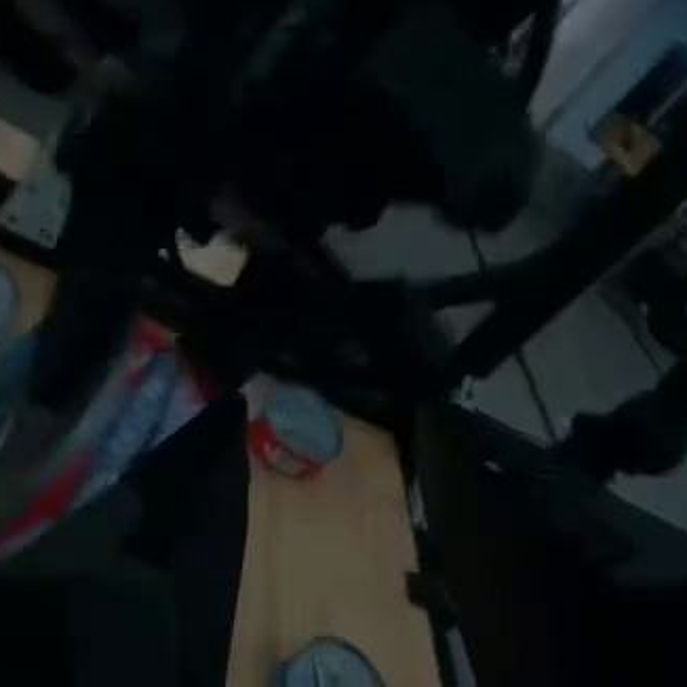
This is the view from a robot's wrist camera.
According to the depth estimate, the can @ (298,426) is 59.0 centimeters from the camera.
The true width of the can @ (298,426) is 7.3 centimeters.
